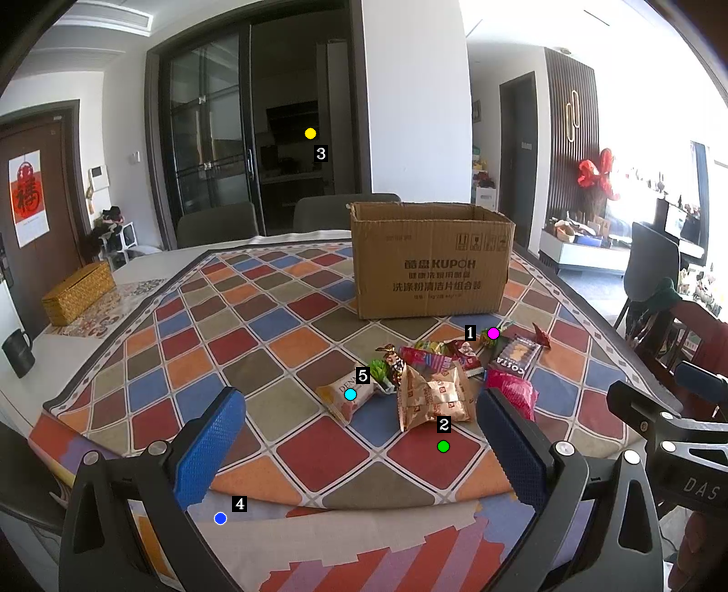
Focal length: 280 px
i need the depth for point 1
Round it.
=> Around 34 cm.
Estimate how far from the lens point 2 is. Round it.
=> Around 23 cm.
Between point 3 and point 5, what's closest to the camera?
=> Point 5.
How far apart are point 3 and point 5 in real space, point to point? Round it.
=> Around 364 cm.
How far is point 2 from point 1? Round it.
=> Around 17 cm.
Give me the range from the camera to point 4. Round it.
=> Around 17 cm.
